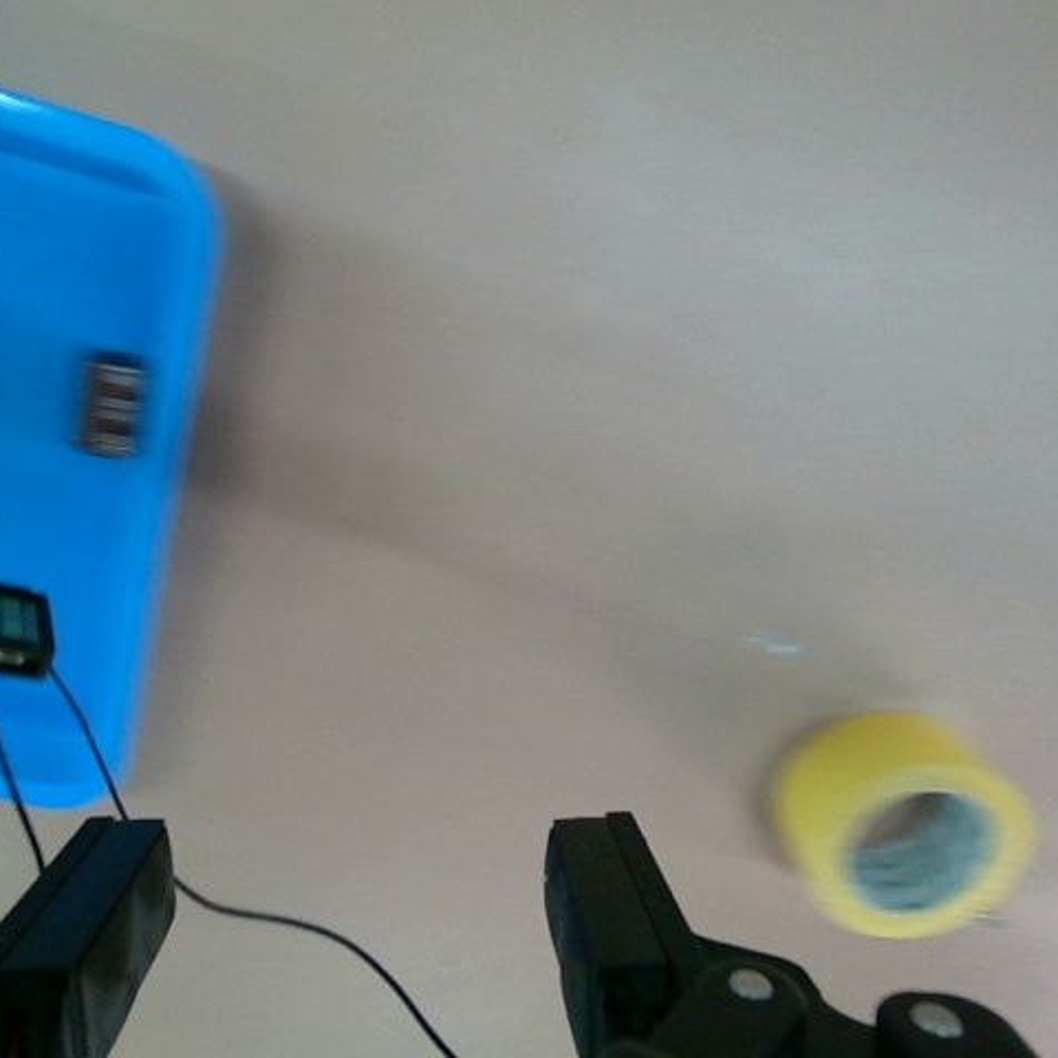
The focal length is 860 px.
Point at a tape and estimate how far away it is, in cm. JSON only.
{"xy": [904, 832], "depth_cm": 48.3}
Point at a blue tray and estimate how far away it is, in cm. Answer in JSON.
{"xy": [51, 232], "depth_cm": 36.8}
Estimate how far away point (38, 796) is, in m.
0.44
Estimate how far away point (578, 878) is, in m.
0.13
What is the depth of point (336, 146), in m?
0.36
